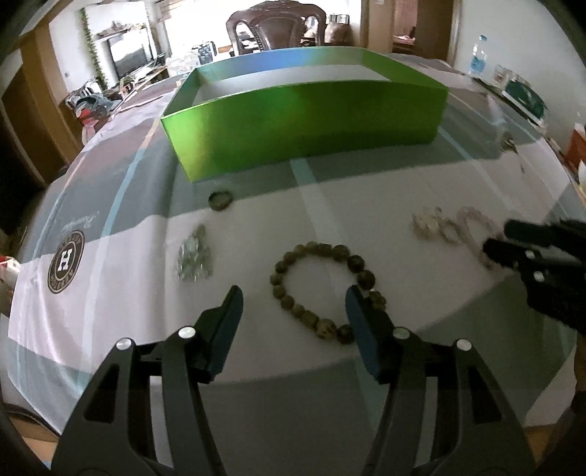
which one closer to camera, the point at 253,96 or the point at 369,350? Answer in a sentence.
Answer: Comparing the point at 253,96 and the point at 369,350, the smaller distance from the camera belongs to the point at 369,350.
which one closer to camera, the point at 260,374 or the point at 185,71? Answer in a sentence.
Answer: Comparing the point at 260,374 and the point at 185,71, the smaller distance from the camera belongs to the point at 260,374.
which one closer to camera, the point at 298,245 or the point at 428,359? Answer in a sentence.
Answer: Comparing the point at 298,245 and the point at 428,359, the smaller distance from the camera belongs to the point at 428,359.
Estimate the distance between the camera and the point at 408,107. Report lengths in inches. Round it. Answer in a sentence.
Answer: Seen from the camera, the point at 408,107 lies at a depth of 7 in.
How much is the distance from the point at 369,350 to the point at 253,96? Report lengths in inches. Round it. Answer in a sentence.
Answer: The 3D distance between the point at 369,350 and the point at 253,96 comes to 7 in.
